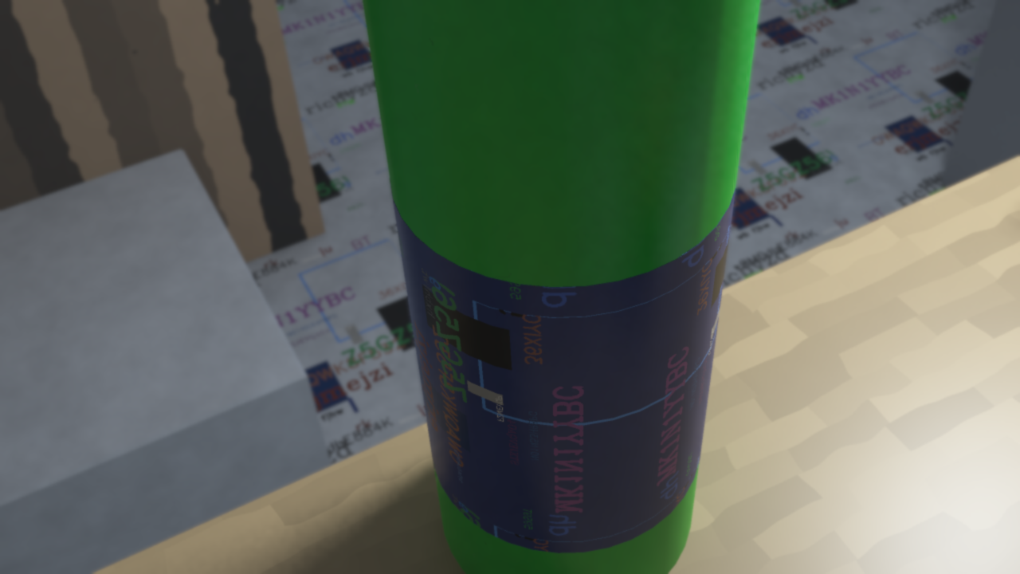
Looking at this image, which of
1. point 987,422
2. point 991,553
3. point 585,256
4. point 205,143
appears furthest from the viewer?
point 205,143

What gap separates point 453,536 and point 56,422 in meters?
1.03

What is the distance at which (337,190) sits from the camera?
1.92m

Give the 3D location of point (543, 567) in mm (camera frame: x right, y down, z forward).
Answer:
(10, 86, 351)

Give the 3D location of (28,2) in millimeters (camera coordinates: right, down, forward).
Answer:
(-579, -341, 1374)

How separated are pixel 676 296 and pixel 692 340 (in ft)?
0.08

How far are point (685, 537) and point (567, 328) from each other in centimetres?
14.2

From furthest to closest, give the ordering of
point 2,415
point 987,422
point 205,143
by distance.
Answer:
point 205,143 > point 2,415 > point 987,422

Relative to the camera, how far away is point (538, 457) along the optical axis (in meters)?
0.31

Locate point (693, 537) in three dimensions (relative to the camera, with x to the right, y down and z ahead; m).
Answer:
(0.063, 0.086, 0.391)

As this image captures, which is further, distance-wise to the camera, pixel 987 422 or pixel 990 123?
pixel 990 123

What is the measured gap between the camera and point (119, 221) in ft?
4.95

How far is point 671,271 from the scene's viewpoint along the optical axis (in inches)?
10.54

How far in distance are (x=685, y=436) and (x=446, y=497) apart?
0.268 ft

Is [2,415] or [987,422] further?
[2,415]

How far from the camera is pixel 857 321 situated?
0.46m

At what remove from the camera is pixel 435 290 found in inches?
11.11

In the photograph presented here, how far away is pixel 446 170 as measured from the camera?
24.7 centimetres

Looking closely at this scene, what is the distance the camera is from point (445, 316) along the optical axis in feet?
0.94

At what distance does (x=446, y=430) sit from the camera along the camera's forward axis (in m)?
0.33

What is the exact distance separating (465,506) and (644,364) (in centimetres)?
9.1

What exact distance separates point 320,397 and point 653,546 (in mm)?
1293

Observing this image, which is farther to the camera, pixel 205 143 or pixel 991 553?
pixel 205 143
